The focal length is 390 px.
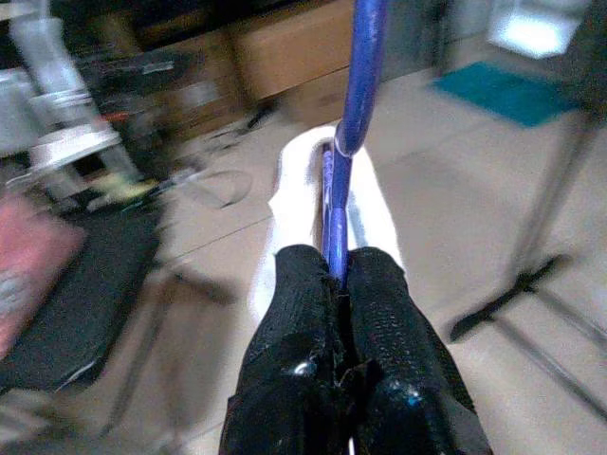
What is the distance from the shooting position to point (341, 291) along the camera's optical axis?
79 mm

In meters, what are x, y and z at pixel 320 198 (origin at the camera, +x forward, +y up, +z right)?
(0.131, 0.009, 0.005)

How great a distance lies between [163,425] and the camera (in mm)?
880

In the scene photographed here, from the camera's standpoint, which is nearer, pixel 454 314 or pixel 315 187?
pixel 315 187

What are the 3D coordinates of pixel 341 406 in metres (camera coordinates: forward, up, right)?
(0.062, -0.030, 0.006)

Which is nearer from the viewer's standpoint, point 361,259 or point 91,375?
point 361,259

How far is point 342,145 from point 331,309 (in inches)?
1.33

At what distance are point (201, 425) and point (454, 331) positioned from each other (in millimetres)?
617

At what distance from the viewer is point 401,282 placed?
83 millimetres

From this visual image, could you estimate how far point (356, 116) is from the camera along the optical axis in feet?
0.240

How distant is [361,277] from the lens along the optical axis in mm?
80

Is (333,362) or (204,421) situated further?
(204,421)

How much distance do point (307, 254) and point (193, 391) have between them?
0.959 metres

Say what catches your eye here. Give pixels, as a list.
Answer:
- purple hanger (343,142)

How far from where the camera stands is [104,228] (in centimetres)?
86.0

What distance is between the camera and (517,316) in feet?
2.960

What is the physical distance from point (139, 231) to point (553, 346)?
3.116ft

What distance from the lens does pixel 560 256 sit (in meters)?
0.975
